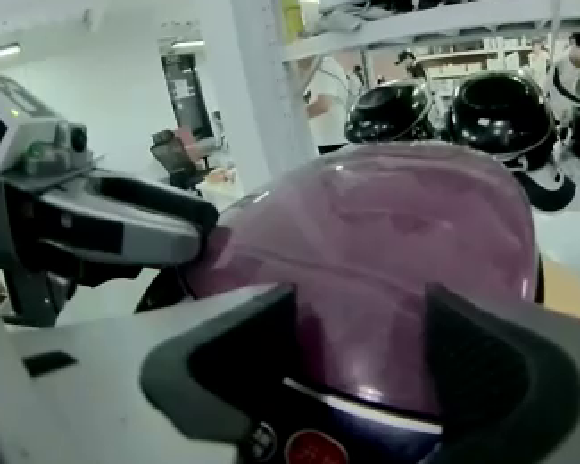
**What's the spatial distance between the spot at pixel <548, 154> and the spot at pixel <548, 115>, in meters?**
Roughly 0.107 m in a straight line.

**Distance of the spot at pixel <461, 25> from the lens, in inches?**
I'd say 14.0 in.

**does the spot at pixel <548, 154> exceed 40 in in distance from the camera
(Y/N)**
N

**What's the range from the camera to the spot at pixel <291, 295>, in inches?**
Its depth is about 4.2 in.

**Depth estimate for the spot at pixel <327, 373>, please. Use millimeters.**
The camera is 110 mm from the spot at pixel <327, 373>.

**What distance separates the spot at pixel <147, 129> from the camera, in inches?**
Depth: 152.5 in.

